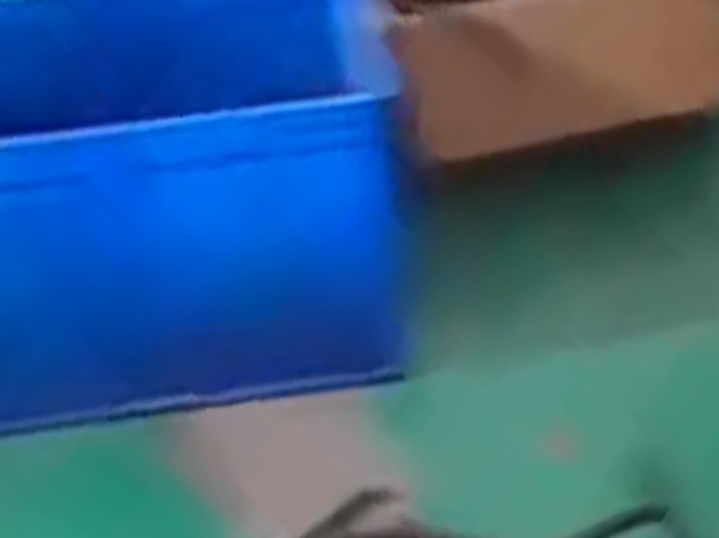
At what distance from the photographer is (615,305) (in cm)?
159.2

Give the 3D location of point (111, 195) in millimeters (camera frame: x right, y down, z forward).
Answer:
(-210, -62, 1285)

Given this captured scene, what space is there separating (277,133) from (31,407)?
334 mm

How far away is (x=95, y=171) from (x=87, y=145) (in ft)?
0.078

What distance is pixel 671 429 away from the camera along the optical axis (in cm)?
160.3

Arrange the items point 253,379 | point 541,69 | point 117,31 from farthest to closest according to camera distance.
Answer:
point 541,69, point 117,31, point 253,379

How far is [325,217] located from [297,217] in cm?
2.4

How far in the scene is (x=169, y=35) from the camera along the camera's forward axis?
1.473 meters

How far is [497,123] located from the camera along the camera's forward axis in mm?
1780

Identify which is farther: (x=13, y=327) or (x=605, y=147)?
(x=605, y=147)

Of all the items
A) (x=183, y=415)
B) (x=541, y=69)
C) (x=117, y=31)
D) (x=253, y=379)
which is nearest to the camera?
(x=183, y=415)

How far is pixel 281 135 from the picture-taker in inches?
48.96

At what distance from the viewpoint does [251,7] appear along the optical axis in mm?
1437

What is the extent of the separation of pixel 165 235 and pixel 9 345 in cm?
17.0

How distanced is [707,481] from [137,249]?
2.303 feet

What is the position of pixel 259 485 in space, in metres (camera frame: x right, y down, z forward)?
(-0.084, 0.181, 1.227)

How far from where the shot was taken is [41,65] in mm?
1507

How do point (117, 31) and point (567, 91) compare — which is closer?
point (117, 31)

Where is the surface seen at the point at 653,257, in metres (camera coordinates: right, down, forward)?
(0.312, -0.014, 1.543)

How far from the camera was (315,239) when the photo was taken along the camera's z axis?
4.254ft

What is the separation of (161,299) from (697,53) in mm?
706

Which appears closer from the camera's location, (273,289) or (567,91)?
(273,289)

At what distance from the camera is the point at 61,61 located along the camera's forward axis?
150.1 centimetres
